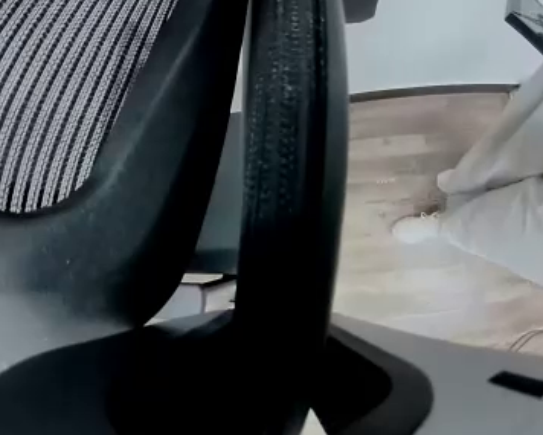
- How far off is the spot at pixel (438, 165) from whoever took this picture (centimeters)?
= 82.6
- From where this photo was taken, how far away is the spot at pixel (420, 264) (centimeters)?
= 82.6
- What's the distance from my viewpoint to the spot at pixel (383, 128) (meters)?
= 0.900
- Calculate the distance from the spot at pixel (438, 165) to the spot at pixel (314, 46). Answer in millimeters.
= 1039
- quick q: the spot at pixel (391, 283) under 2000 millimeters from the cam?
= yes
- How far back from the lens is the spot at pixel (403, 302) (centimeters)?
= 83.2
